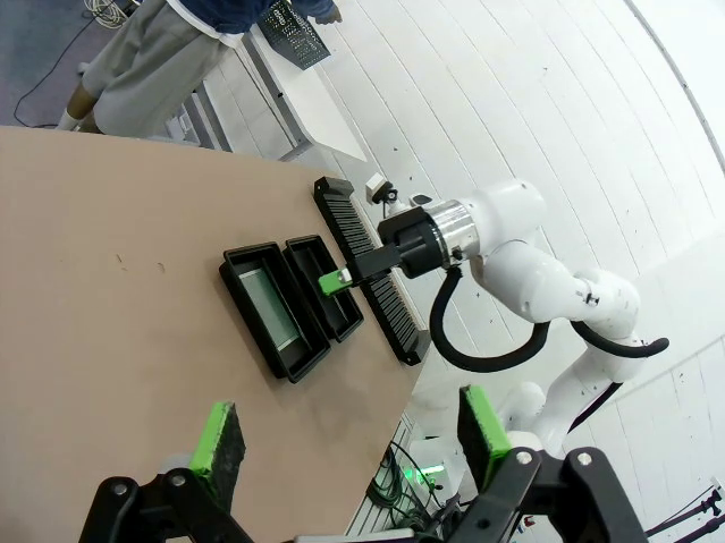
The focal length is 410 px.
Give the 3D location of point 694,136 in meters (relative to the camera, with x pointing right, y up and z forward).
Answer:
(1.649, 0.676, 1.478)

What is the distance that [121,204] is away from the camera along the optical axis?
406 mm

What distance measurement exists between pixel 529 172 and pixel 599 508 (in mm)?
1957

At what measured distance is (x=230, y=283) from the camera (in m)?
0.510

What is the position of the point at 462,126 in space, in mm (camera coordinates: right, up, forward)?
(486, 707, 1880)

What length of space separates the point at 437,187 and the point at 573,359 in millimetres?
1099

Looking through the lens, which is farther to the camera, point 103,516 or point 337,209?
point 337,209

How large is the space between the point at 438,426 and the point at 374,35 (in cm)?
212.8

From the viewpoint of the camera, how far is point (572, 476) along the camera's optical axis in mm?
86

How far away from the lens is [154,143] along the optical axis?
504 millimetres

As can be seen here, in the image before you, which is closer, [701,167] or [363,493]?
[363,493]

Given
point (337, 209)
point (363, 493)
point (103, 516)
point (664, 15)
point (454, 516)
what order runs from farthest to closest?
point (664, 15) → point (454, 516) → point (337, 209) → point (363, 493) → point (103, 516)

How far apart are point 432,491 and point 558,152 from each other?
1.572m

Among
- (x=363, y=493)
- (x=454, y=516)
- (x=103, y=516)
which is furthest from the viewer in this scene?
(x=454, y=516)

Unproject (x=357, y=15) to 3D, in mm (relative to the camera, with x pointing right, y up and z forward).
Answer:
(-24, 1404, 1952)

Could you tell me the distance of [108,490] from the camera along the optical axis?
80 millimetres

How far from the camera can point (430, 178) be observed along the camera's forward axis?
1976 millimetres

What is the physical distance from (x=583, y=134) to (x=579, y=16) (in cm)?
64.3

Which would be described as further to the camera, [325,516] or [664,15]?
[664,15]

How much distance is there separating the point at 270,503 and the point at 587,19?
2287 mm

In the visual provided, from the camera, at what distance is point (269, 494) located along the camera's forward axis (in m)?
0.400

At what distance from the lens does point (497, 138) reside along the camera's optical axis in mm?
1833

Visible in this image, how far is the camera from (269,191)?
0.750 metres
